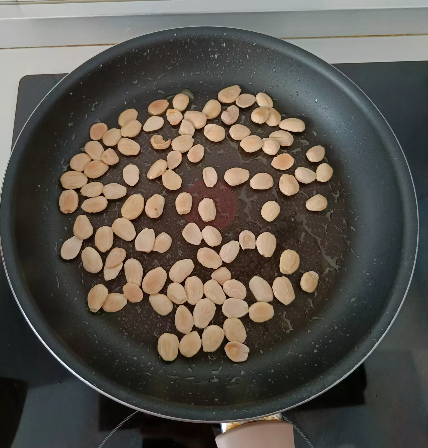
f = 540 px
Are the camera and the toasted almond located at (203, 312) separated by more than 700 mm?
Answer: No.
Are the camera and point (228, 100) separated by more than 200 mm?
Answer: Yes.
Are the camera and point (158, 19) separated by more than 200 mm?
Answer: Yes.
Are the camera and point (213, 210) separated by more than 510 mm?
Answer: No.
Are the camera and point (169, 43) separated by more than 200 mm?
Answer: Yes.
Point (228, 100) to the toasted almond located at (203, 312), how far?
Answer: Roughly 0.165 m in a straight line.
